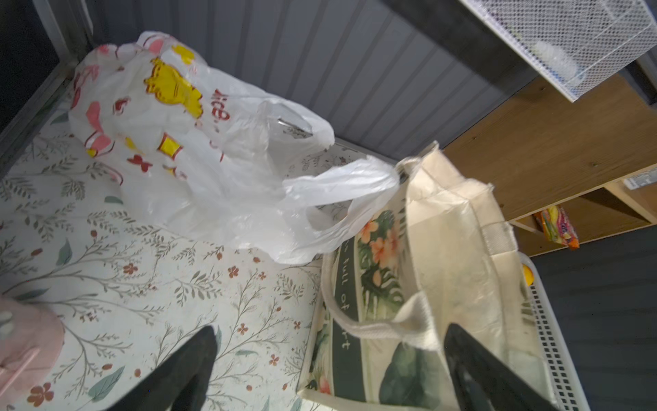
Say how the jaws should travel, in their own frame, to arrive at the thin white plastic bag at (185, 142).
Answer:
Left by 136 mm, up by 39 mm and forward by 165 mm
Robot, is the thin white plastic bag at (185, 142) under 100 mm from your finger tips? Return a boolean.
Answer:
False
